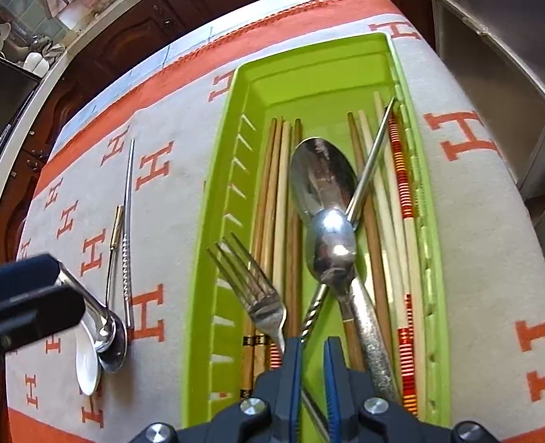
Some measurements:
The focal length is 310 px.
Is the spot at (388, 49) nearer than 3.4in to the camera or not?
No.
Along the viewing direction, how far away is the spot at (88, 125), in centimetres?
About 45.2cm.
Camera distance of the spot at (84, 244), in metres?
About 0.296m.
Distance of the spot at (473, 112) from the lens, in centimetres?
About 17.4cm.
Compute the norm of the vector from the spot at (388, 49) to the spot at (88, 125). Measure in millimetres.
About 485mm.
